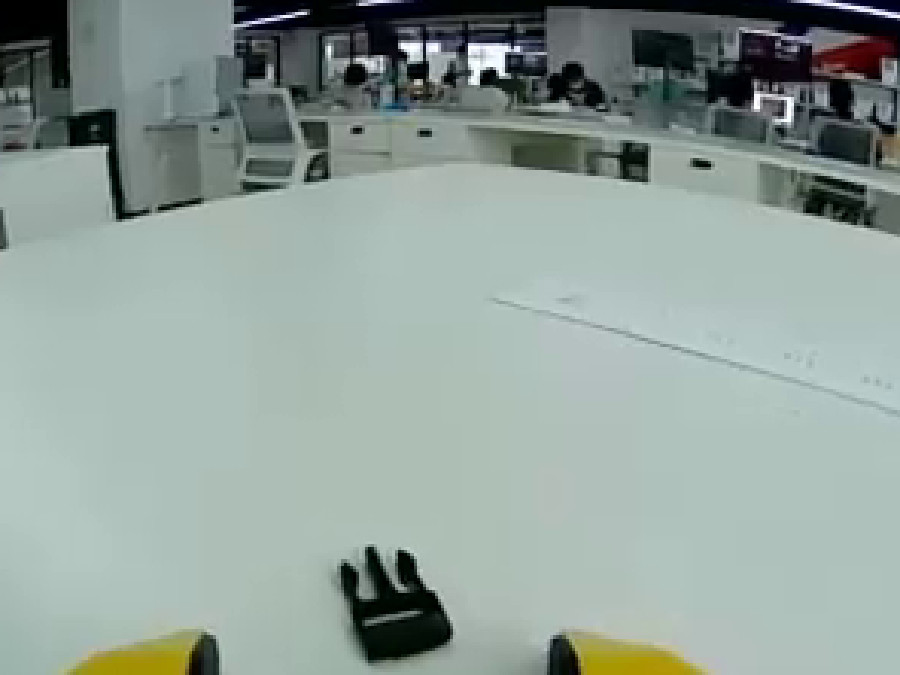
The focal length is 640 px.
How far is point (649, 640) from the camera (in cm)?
12.7
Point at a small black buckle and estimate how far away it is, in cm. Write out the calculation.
Location: (402, 621)
Opposite edges: (350, 614), (425, 589)
Size in pixels = sqrt((425 - 350)^2 + (614 - 589)^2) = 79 px
Real size: about 1.7 cm
Depth = focal length * real size / size in pixels = 640 * 1.7 / 79 = 13.8 cm
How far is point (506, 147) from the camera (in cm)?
291.3
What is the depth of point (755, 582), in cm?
13.9
